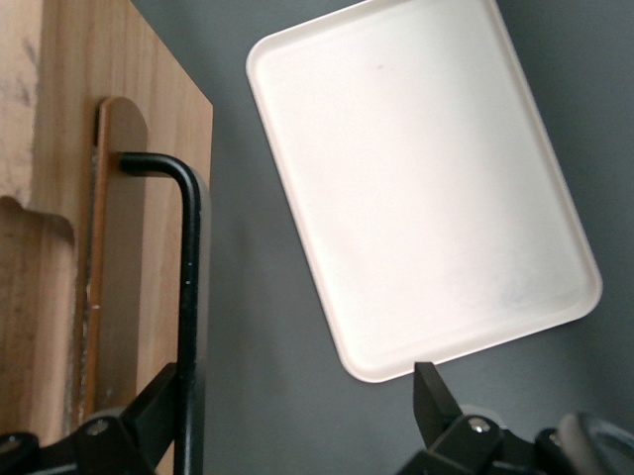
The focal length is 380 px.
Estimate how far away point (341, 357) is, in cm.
38.7
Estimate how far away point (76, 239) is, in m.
0.127
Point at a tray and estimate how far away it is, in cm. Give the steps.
Pixel: (448, 249)
Edges: (294, 217), (546, 135)
Size in the image = √((546 - 294)² + (217 - 135)²) = 265 px
Physical size ≈ 26.9 cm
Distance = focal length · physical size / size in the image = 380 · 26.9 / 265 = 38.6 cm
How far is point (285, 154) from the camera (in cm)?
40.0
